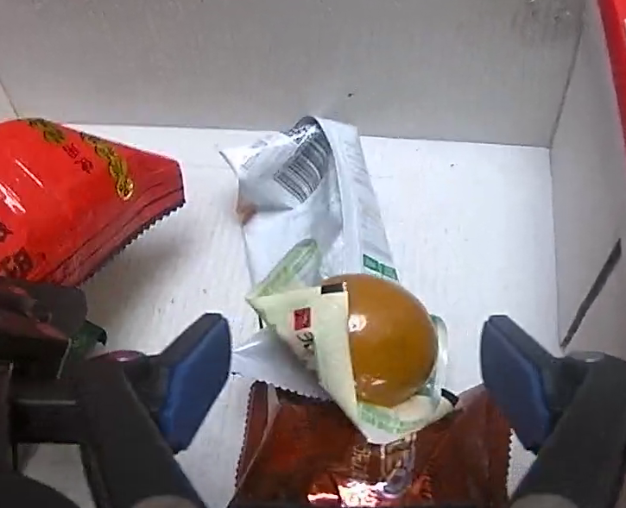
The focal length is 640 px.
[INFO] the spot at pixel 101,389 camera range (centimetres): 8.8
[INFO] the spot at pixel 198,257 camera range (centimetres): 26.9
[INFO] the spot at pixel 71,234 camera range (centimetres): 19.3
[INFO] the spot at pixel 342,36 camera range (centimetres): 24.6
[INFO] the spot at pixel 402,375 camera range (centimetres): 17.4
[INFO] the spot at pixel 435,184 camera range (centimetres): 27.6
